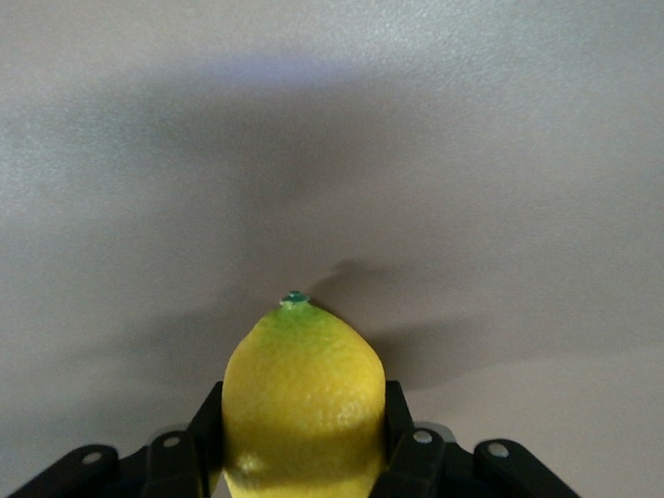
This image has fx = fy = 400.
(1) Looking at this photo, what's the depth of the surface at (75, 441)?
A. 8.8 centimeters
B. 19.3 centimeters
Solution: B
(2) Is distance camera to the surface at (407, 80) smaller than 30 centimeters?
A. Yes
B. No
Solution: A
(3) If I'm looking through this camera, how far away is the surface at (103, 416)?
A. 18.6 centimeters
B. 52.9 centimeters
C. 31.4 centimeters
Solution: A
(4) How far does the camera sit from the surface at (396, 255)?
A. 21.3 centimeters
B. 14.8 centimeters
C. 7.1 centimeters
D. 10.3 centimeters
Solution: B
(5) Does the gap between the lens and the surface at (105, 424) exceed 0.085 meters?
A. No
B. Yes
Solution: B
